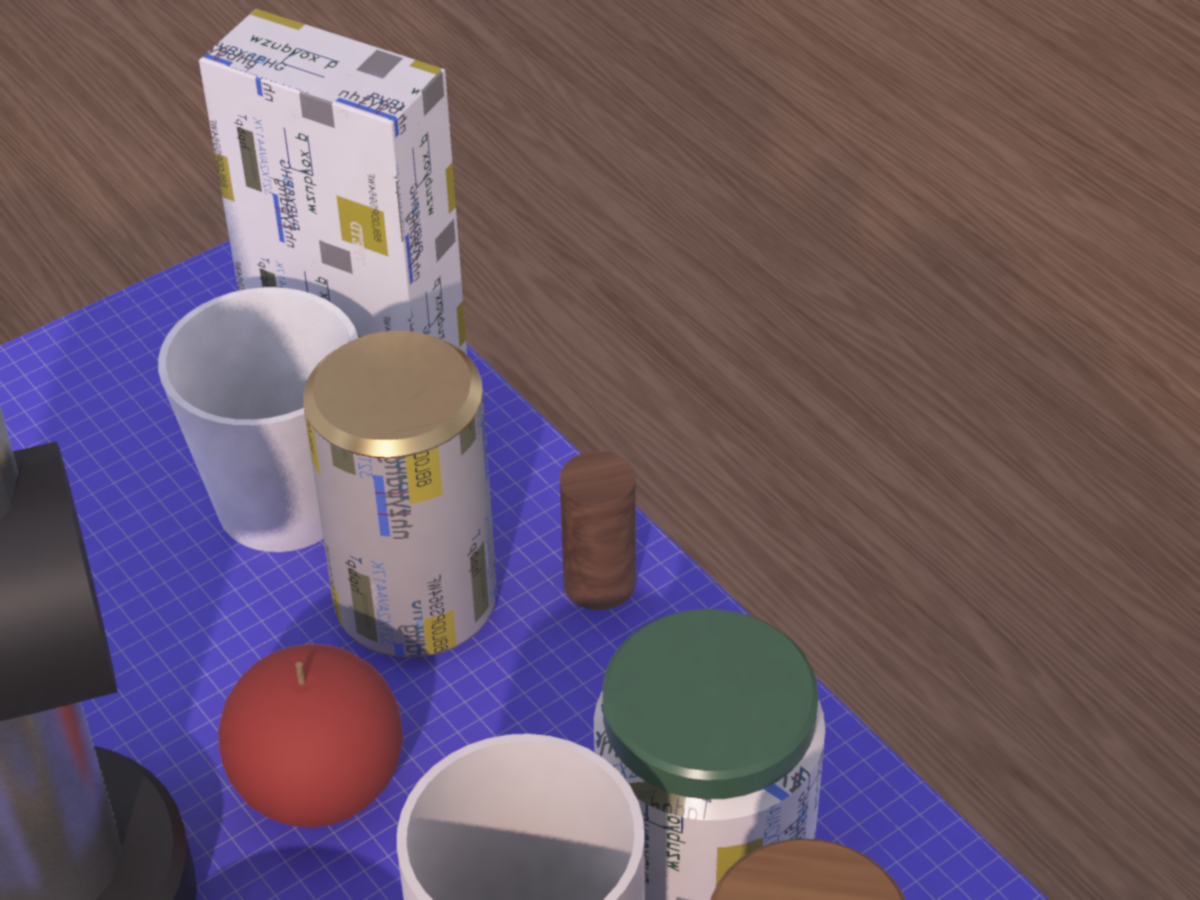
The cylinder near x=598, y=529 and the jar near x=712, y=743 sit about 15.6 centimetres from each other.
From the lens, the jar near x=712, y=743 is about 74.7 centimetres away.
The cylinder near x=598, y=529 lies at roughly 88.3 centimetres from the camera.
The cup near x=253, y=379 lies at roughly 95.0 centimetres from the camera.
